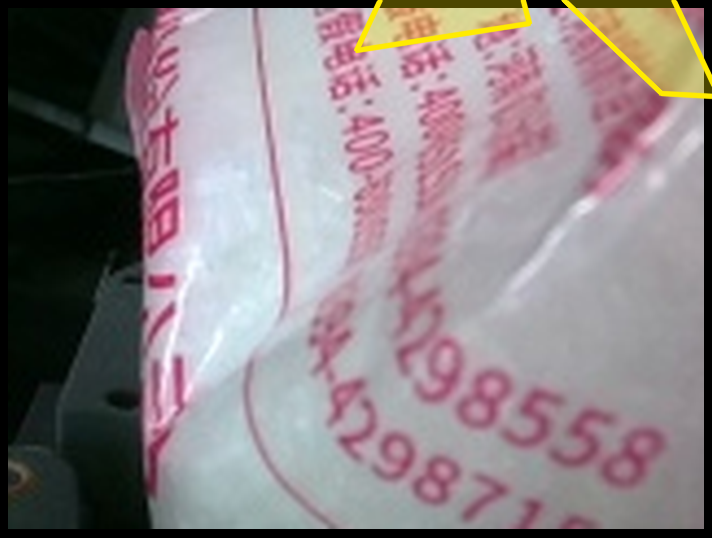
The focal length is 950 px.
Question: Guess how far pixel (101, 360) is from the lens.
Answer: Estimated at 9.7 cm.

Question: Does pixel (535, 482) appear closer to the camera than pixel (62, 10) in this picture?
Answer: yes

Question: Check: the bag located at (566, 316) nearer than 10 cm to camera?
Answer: yes

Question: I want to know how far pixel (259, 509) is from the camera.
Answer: It's about 6.6 cm away.

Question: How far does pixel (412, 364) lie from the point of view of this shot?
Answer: Somewhere near 6.1 cm.

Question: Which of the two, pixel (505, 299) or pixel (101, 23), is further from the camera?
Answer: It's pixel (101, 23).

